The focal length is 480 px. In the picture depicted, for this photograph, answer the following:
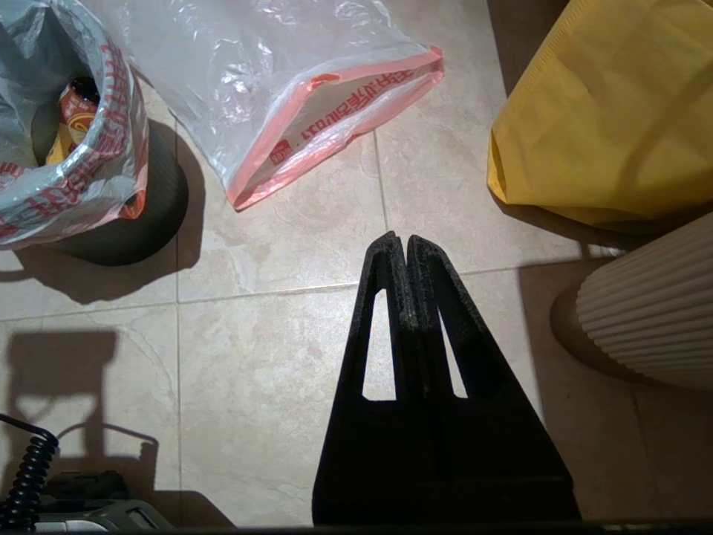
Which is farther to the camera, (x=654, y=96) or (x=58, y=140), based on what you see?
(x=58, y=140)

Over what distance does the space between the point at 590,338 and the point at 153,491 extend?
58.0 centimetres

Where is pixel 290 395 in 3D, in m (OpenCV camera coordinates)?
(-0.089, 0.171, 0.641)

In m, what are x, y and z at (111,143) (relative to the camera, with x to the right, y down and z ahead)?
(-0.233, -0.117, 0.456)

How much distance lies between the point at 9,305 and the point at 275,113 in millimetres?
461

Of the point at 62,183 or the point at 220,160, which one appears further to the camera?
the point at 220,160

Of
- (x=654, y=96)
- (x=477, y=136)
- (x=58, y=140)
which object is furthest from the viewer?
(x=477, y=136)

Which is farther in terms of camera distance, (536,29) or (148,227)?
(536,29)

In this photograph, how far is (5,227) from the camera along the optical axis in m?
0.437

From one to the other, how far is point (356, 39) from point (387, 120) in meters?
0.130

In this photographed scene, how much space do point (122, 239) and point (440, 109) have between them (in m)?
0.493

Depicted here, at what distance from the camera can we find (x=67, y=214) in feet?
1.495

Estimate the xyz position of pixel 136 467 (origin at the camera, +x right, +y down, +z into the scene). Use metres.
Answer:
(-0.286, 0.259, 0.621)

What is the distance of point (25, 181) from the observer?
1.425 feet

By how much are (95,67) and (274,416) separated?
17.87 inches

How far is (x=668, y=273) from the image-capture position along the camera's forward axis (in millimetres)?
414

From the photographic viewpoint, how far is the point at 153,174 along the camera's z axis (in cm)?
60.9

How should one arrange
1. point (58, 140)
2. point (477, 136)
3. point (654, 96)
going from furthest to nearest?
point (477, 136) > point (58, 140) > point (654, 96)

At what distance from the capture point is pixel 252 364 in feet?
2.139

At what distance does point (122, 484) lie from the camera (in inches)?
23.20

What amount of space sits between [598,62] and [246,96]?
0.440 metres

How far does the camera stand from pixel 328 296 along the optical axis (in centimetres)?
67.4

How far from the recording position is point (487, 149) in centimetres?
71.9
